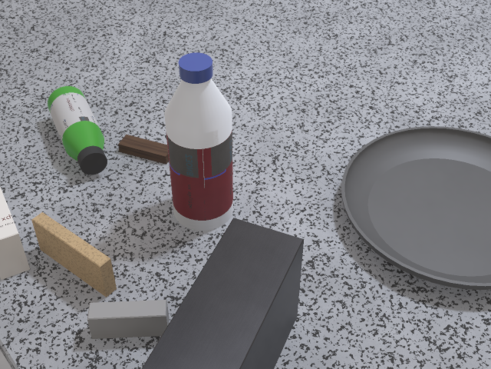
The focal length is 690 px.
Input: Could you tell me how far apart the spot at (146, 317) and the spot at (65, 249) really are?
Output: 11.1 cm.
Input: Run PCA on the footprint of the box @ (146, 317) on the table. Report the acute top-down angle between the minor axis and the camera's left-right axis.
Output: 87 degrees.
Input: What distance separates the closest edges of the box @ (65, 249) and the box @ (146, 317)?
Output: 2.8 cm.
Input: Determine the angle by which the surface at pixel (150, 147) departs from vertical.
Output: 90 degrees.
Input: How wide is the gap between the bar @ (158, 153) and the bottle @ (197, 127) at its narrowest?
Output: 5.4 cm.
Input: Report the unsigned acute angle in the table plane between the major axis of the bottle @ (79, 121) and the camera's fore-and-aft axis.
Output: 25 degrees.
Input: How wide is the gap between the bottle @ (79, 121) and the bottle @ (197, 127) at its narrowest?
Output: 8.8 cm.
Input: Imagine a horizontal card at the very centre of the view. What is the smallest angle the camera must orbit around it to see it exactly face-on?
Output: 47 degrees.
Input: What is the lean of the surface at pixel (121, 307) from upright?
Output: 90 degrees.
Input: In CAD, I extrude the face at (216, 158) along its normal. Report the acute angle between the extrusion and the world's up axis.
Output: 90 degrees.
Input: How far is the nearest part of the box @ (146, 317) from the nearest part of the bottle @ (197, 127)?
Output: 11.3 cm.
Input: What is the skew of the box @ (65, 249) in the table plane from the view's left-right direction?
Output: 38 degrees.
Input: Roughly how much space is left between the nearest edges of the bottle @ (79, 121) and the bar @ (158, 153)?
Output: 1.6 cm.
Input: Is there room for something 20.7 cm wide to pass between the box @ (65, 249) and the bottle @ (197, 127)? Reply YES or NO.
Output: NO.
